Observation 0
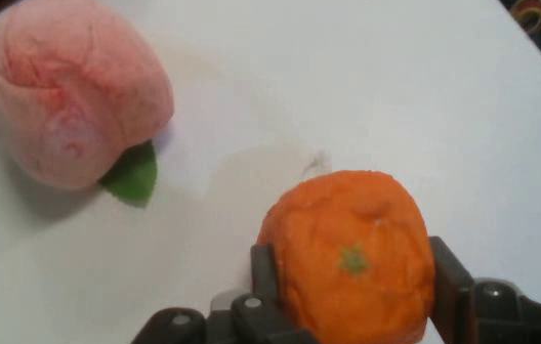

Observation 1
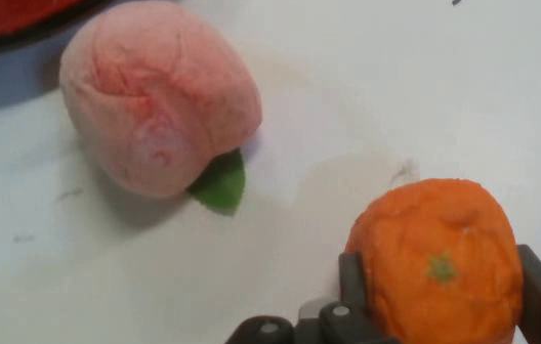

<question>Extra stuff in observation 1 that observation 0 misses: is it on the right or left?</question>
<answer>left</answer>
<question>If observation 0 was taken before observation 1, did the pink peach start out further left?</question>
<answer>yes</answer>
